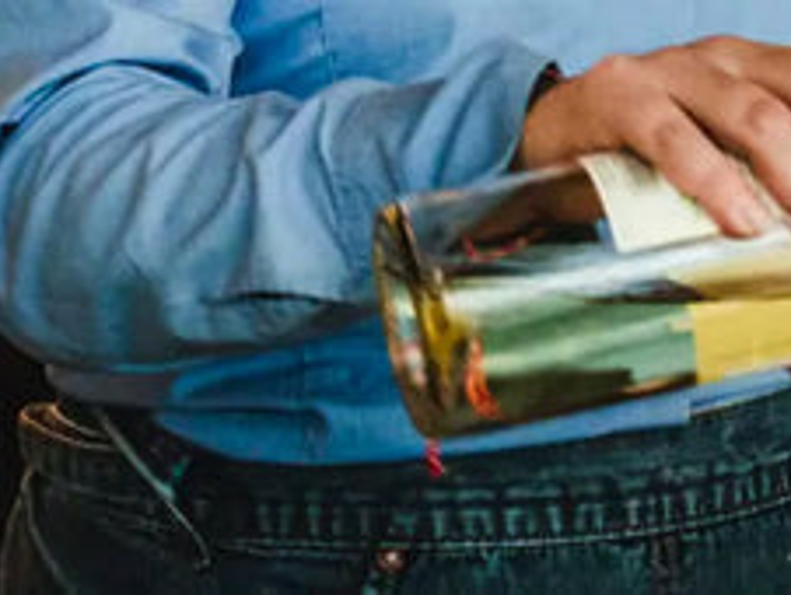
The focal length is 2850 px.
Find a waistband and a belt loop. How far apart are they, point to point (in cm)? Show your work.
Waistband: at (481, 484), depth ≈ 98.3 cm
Belt loop: at (155, 481), depth ≈ 100.2 cm
Gap across the image ≈ 11.6 cm
Depth gap = 100.2 − 98.3 = 1.9 cm
Distance = √(gap across the image² + depth gap²) = √(11.6² + 1.9²) = 11.8 cm
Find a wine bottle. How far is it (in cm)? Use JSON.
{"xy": [768, 302], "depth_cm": 87.3}
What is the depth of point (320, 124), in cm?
83.4
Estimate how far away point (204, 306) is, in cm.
87.0
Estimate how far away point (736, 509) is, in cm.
101.6
